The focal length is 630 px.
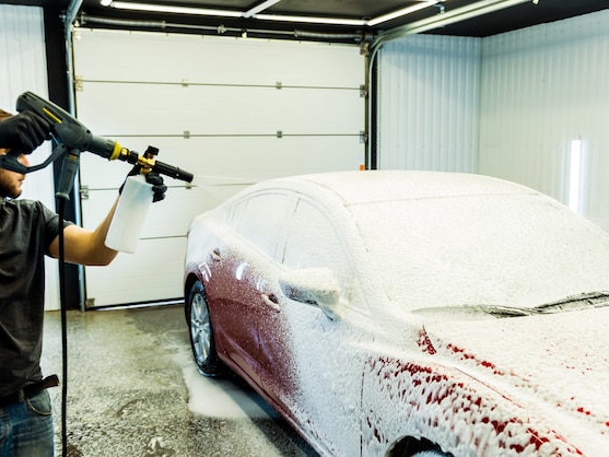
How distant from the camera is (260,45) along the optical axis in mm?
7621

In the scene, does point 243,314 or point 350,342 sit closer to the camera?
point 350,342

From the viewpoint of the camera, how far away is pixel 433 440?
6.74 ft

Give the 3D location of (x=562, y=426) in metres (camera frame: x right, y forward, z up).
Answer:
(0.70, 1.73, -0.54)

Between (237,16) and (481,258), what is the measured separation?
5.36 meters

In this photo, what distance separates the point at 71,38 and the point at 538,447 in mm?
6394

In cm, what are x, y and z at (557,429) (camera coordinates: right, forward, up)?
(69, 172, -55)

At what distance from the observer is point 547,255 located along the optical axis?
2997 millimetres

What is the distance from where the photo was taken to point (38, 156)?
21.8 ft

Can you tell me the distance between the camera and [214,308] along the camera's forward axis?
4.30 metres

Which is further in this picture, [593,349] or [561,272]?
[561,272]

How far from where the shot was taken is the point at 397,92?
8470mm

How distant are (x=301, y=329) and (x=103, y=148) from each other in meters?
1.35

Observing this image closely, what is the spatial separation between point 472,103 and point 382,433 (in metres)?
7.28

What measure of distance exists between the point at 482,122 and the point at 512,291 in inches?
259

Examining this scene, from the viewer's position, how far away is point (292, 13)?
287 inches

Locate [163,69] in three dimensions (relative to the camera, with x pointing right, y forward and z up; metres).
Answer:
(-1.60, 7.17, 1.80)

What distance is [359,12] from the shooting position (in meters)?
7.31

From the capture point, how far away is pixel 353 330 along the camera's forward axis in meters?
2.66

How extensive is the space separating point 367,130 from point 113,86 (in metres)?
3.25

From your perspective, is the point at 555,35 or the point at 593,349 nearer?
the point at 593,349

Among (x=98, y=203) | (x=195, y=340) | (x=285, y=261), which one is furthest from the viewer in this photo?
(x=98, y=203)

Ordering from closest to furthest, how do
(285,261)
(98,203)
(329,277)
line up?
(329,277)
(285,261)
(98,203)
